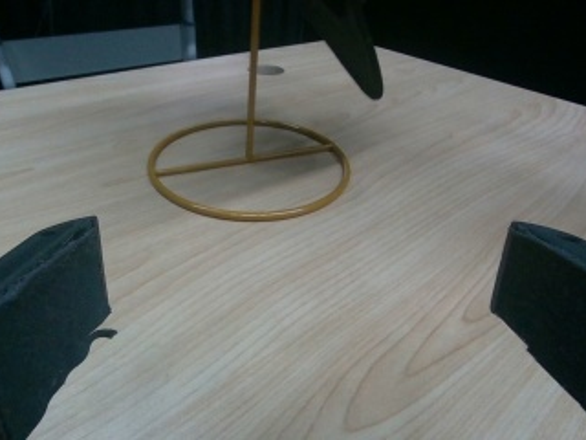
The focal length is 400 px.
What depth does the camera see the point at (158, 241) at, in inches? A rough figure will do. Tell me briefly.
In camera coordinates, the point at (158, 241) has a depth of 9 in.

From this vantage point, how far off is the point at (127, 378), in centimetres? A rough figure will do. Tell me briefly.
The point at (127, 378) appears at a camera distance of 16 cm.

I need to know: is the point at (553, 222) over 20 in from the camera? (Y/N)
N

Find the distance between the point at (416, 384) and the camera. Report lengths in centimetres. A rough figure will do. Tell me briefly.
The point at (416, 384) has a depth from the camera of 18 cm.

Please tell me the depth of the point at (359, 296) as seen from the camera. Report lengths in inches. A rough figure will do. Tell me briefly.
The camera is separated from the point at (359, 296) by 9 in.

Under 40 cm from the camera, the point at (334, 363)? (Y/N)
Y

